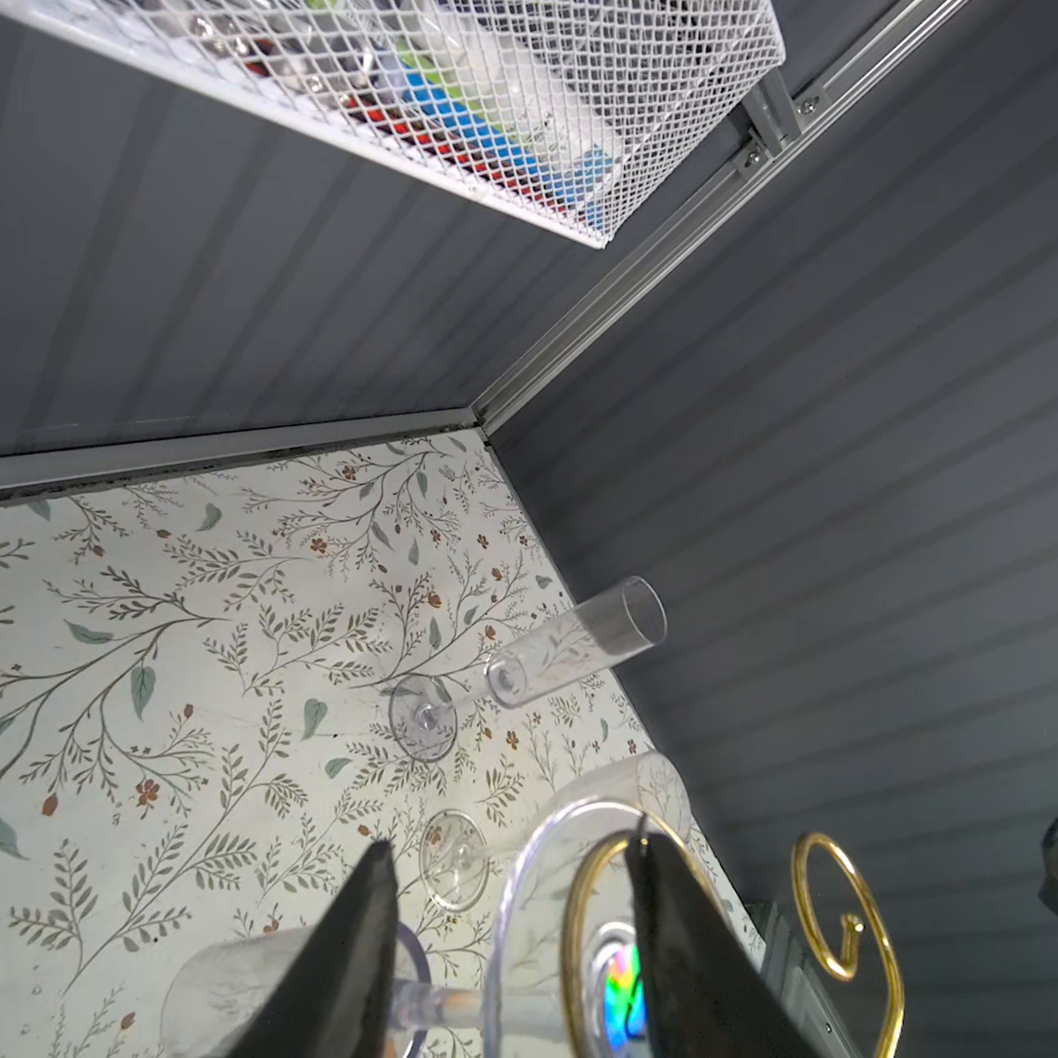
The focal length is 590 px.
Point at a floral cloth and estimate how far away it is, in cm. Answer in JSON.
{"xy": [35, 758], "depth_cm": 33.2}
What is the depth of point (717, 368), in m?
0.685
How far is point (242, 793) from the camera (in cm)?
39.7
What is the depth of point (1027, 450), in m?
0.551
